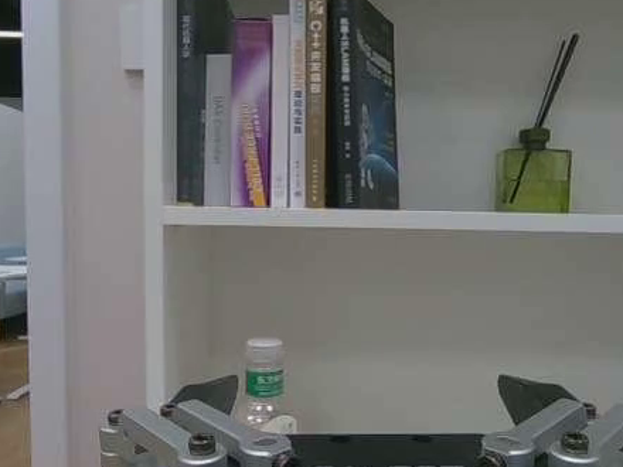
How far into the scene is the small bottle at (261, 379), counting from the camera (mm)? Reply in plain English. -> Somewhere near 577 mm.
I'd like the distance from the camera to the spot at (176, 170). [mm] Reply in plain English. -> Estimated at 601 mm.
How far back from the lens is the spot at (269, 13) (mm)? Reply in plain English. -> I'd estimate 673 mm.
Between the spot at (392, 398) and the spot at (282, 77), what's closest to the camera? Reply in plain English. -> Looks like the spot at (282, 77).
Quick check: how far is the spot at (392, 398) from the small bottle at (261, 379) (mm)? Reply in plain English. -> I'd say 285 mm.
